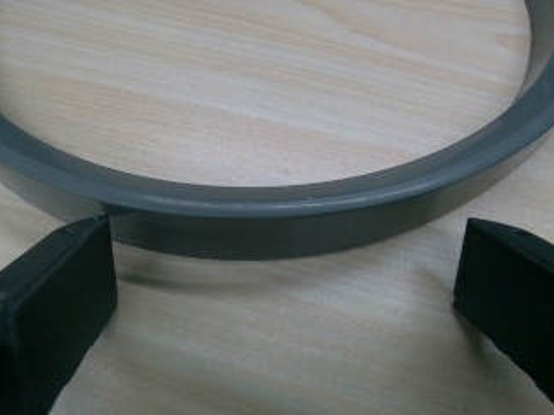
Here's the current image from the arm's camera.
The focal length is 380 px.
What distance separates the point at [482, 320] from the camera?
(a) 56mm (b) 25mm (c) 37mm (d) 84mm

d

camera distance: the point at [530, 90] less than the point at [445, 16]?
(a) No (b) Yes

b

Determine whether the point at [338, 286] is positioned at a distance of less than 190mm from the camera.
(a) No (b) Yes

b

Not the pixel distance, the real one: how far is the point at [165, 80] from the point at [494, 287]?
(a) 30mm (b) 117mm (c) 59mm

b

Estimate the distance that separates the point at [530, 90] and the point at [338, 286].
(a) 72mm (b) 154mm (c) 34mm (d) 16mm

a

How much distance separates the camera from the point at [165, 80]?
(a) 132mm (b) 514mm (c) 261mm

a

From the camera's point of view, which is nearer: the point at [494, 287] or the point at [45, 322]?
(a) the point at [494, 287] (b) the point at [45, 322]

b

